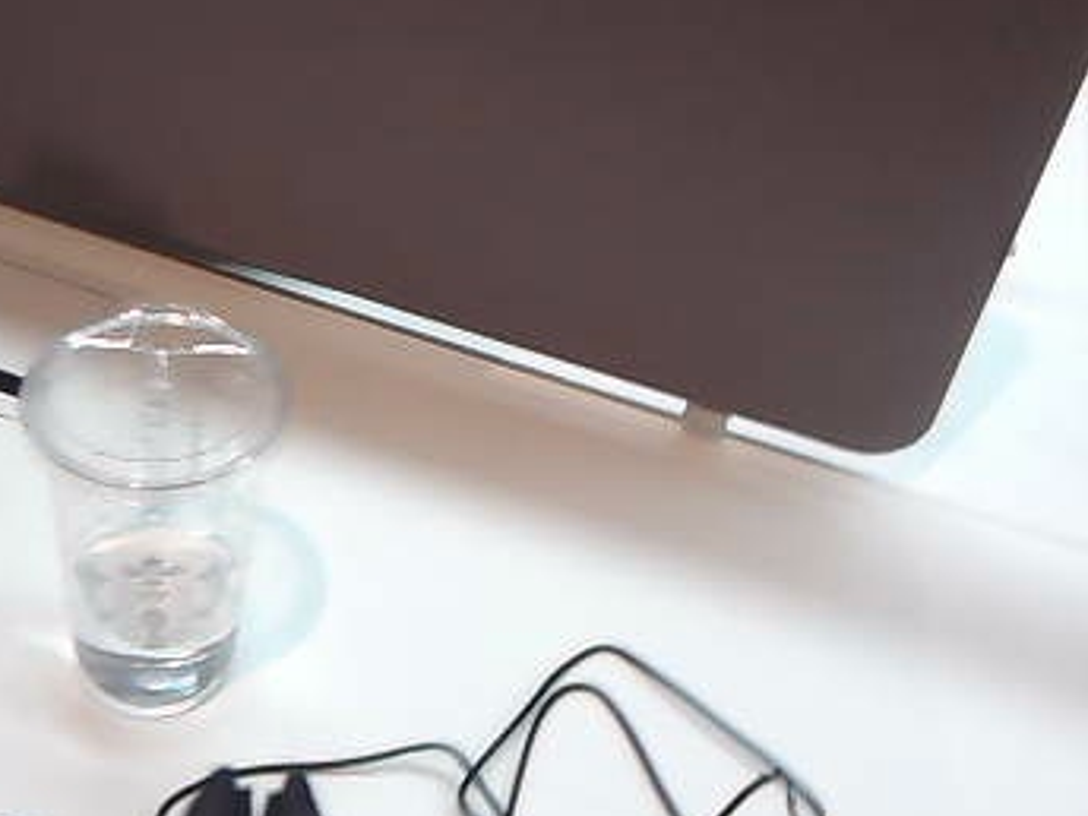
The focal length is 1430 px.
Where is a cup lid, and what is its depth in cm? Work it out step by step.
Location: (153, 396)
Opposite edges: (23, 395), (286, 395)
Span in pixels = 286 - 23 = 263 px
Actual span ~ 9.2 cm
Depth = focal length * actual span / span in pixels = 1430 * 9.2 / 263 = 50.0 cm
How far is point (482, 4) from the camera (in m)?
0.65
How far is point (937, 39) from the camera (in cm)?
58.1
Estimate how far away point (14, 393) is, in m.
0.72
